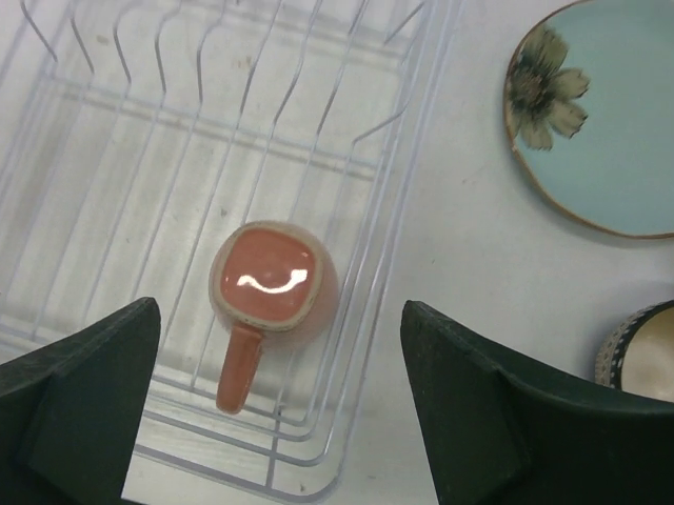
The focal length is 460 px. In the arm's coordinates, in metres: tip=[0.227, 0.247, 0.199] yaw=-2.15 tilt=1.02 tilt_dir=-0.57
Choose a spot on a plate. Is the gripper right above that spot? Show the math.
Plate: pixel (621, 86)
Spot straight below the gripper: (284, 312)
Error right in the image ≈ 0.268 m
Error up in the image ≈ 0.181 m
Image right, in the arm's axes = (cos(yaw), sin(yaw)) = (cos(-2.15), sin(-2.15)) = (-0.547, -0.837)
Image up, in the arm's axes = (-sin(yaw), cos(yaw)) = (0.837, -0.547)
Move = error right * image right + error up * image up = 0.268 * (-0.547, -0.837) + 0.181 * (0.837, -0.547) = (0.005, -0.323) m
Target = tip + move = (0.227, 0.247) + (0.005, -0.323) = (0.232, -0.076) m
Length of the move = sqrt(0.005^2 + (-0.323)^2) = 0.323 m
Lined up (within 0.02 m)? 0.323 >= 0.02, so no
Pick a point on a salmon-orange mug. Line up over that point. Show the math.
Salmon-orange mug: pixel (274, 281)
Spot straight below the gripper: (284, 312)
Error right in the image ≈ -0.005 m
Error up in the image ≈ 0.015 m
Image right, in the arm's axes = (cos(yaw), sin(yaw)) = (cos(-2.15), sin(-2.15)) = (-0.547, -0.837)
Image up, in the arm's axes = (-sin(yaw), cos(yaw)) = (0.837, -0.547)
Move = error right * image right + error up * image up = -0.005 * (-0.547, -0.837) + 0.015 * (0.837, -0.547) = (0.015, -0.004) m
Target = tip + move = (0.227, 0.247) + (0.015, -0.004) = (0.242, 0.243) m
Length of the move = sqrt(0.015^2 + (-0.004)^2) = 0.016 m
Already lined up (within 0.02 m)? 0.016 < 0.02, so yes
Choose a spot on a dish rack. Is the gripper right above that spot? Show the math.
Dish rack: pixel (138, 125)
Spot straight below the gripper: (284, 312)
Error right in the image ≈ -0.123 m
Error up in the image ≈ 0.154 m
Image right, in the arm's axes = (cos(yaw), sin(yaw)) = (cos(-2.15), sin(-2.15)) = (-0.547, -0.837)
Image up, in the arm's axes = (-sin(yaw), cos(yaw)) = (0.837, -0.547)
Move = error right * image right + error up * image up = -0.123 * (-0.547, -0.837) + 0.154 * (0.837, -0.547) = (0.196, 0.019) m
Target = tip + move = (0.227, 0.247) + (0.196, 0.019) = (0.423, 0.266) m
Length of the move = sqrt(0.196^2 + 0.019^2) = 0.197 m
Lined up (within 0.02 m)? 0.197 >= 0.02, so no
